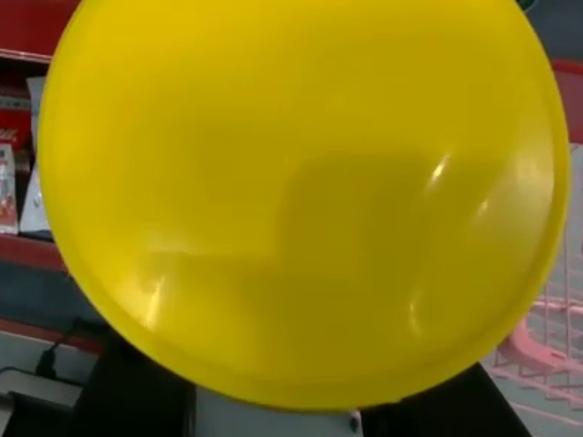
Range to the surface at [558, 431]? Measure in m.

1.003

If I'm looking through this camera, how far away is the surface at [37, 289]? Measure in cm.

100.0

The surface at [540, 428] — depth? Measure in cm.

100.5

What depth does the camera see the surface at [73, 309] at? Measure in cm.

99.3

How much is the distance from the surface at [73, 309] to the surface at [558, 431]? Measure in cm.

100.9

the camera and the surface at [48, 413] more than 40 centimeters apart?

no

